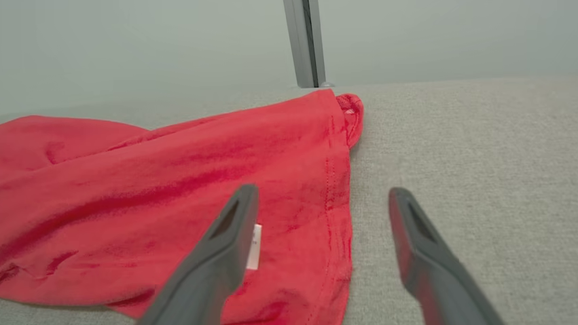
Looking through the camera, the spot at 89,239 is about 22.4 centimetres away.
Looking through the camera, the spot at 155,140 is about 27.5 centimetres away.
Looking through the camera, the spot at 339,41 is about 68.0 centimetres away.
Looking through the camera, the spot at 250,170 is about 26.6 centimetres away.
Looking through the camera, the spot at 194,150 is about 26.6 centimetres away.
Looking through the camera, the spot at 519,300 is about 15.9 centimetres away.
